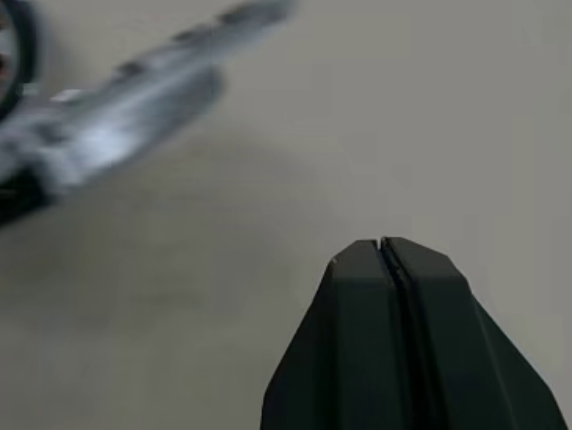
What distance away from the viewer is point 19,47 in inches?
6.69

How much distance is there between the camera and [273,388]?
0.069 m

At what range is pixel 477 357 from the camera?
66 mm

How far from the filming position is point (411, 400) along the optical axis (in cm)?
6.5

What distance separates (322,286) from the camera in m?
0.081

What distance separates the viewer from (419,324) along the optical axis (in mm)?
71

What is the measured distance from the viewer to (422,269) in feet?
0.261
